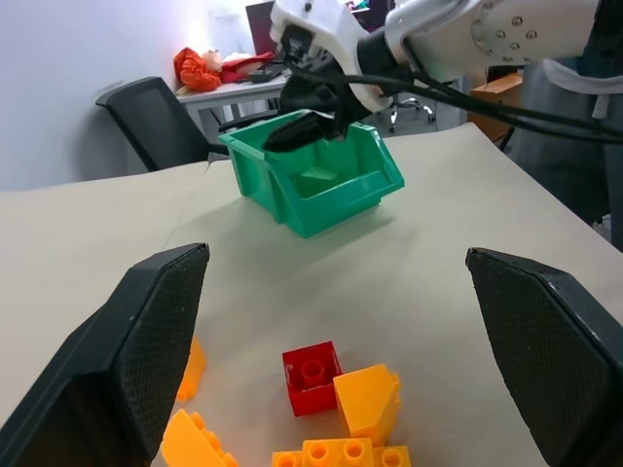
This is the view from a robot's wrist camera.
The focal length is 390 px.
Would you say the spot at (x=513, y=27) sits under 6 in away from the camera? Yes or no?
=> No
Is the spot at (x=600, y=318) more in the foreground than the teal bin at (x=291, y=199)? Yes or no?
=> Yes
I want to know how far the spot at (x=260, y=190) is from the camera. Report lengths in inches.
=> 17.8 in or so.
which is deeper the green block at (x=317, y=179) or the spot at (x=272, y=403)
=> The farther one is the green block at (x=317, y=179).
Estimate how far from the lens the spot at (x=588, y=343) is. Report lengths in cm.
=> The spot at (x=588, y=343) sits about 6.1 cm away.
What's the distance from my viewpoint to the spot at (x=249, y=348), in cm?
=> Looks like 26.6 cm.
